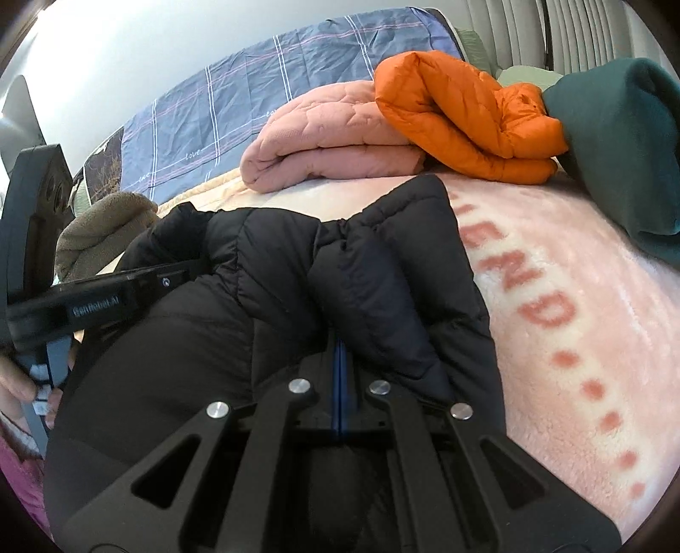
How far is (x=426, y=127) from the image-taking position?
19.1cm

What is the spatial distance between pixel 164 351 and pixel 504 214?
0.701 ft

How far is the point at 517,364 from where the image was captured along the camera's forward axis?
0.293ft

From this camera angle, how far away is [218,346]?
0.10 m

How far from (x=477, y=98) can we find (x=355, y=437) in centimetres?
24.1

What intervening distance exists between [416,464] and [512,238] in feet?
0.47

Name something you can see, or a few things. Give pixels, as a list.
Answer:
- beige fleece [102, 226]

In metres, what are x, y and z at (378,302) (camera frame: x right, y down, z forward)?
(0.012, 0.011, 0.088)

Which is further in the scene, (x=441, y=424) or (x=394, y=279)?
(x=394, y=279)

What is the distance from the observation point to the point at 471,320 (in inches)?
3.34

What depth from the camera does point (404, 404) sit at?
0.07m

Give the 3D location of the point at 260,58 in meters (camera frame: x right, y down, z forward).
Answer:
(-0.313, -0.797, 0.711)

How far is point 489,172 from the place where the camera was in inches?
7.84

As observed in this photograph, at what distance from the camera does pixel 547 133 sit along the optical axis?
0.15 m

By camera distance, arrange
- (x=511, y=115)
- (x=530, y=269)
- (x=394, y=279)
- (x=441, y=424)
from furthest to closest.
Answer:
(x=511, y=115), (x=530, y=269), (x=394, y=279), (x=441, y=424)

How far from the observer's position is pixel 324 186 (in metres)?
0.27

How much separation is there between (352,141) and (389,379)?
0.797 ft

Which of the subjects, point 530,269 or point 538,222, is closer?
point 530,269
